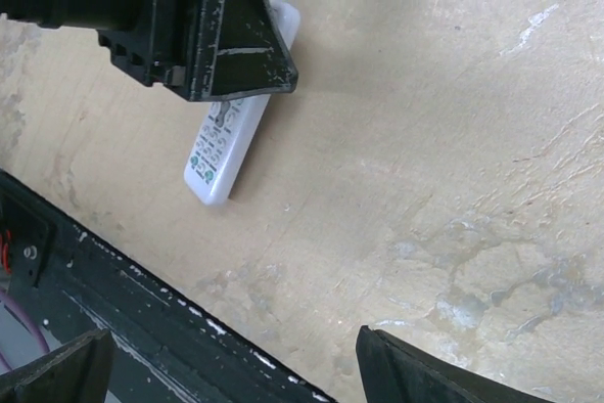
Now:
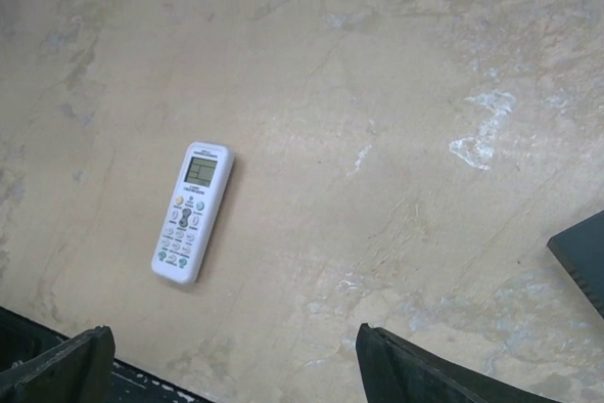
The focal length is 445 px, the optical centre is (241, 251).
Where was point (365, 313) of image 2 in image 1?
[481, 272]
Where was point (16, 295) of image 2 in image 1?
[32, 167]
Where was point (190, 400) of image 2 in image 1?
[221, 332]
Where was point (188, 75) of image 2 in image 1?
out of view
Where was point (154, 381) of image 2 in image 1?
[180, 300]
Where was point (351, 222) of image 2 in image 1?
[490, 132]
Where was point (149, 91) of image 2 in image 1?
out of view
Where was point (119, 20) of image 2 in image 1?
out of view
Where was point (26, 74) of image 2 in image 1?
out of view
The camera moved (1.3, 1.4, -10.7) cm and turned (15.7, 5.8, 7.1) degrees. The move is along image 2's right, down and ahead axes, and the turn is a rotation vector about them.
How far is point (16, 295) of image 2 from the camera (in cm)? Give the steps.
In image 1: (32, 167)
Lens distortion: small
Corrected for the turn = (32, 167) rotated by (-15.7, -5.8, -7.1) degrees = (-26, 319)
Shift in x = -26 - 16 = -42 px
Pixels from centre = -26 - 241 = -267 px
Depth = (focal length × move right - pixels from centre × move ahead) / shift = (445 × 1.3 - (-267) × (-10.7)) / (-42) = (578.5 - 2856.9) / (-42) = -2278.4 / (-42) = 54.2 cm
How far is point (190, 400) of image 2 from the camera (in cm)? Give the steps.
In image 1: (221, 332)
Lens distortion: small
Corrected for the turn = (221, 332) rotated by (-15.7, -5.8, -7.1) degrees = (191, 475)
Shift in y = 475 - 400 = 75 px
Pixels from centre = 475 - 251 = 224 px
Depth = (focal length × move down - pixels from centre × move ahead) / shift = (445 × 1.4 - 224 × (-10.7)) / 75 = (623 - (-2396.8)) / 75 = 3019.8 / 75 = 40.3 cm
